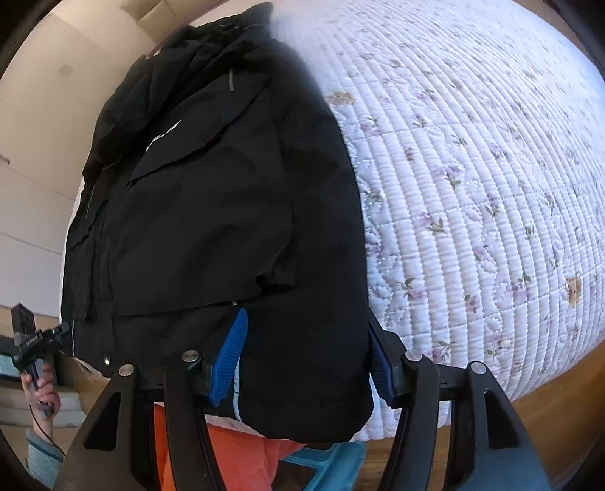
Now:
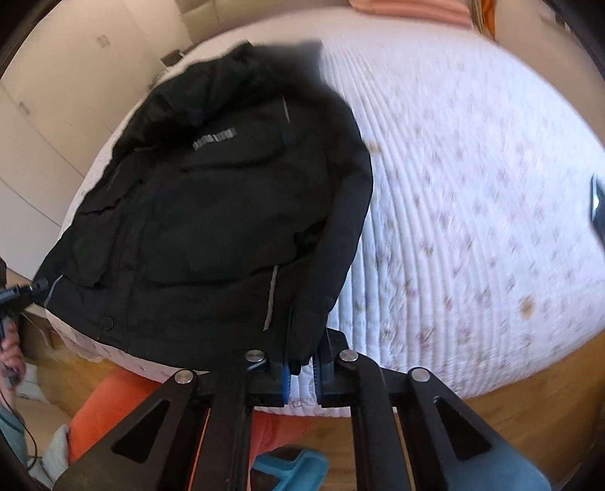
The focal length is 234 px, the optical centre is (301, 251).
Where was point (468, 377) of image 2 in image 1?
hidden
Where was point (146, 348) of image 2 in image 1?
hidden
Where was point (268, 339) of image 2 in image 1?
on the gripper
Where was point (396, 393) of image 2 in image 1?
on the gripper
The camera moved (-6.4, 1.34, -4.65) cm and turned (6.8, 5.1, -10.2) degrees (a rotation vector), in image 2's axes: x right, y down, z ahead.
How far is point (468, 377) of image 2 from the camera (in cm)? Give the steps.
In image 1: hidden, so can't triangulate
Estimated depth ≈ 10.9 cm
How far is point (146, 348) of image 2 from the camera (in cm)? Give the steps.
In image 1: hidden, so can't triangulate
Estimated depth ≈ 16.5 cm
